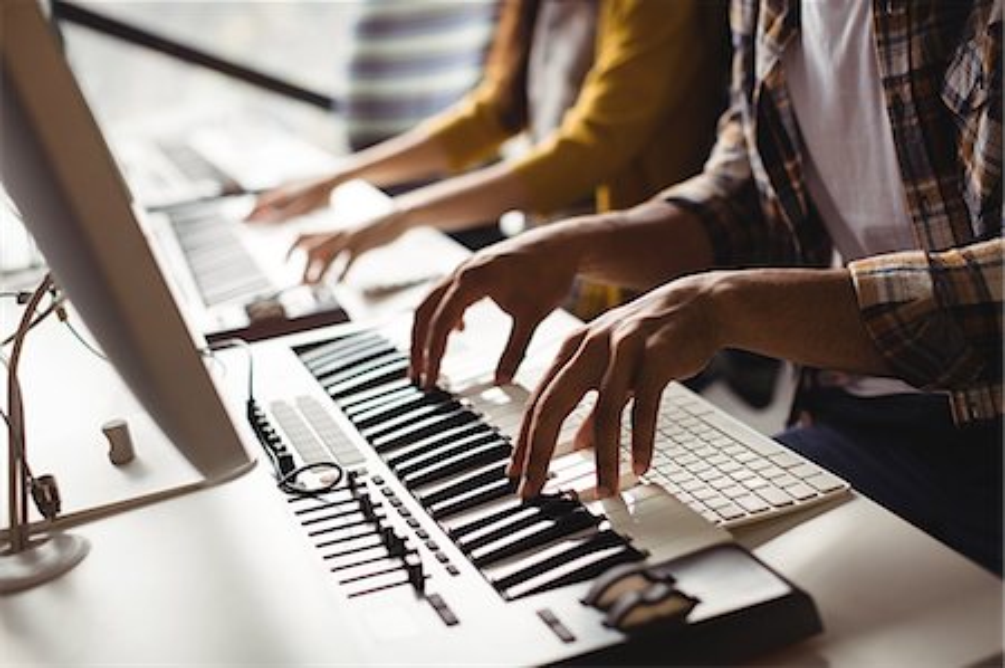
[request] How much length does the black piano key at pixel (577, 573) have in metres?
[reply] 0.09 m.
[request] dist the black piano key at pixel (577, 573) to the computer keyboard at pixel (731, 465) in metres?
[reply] 0.20 m.
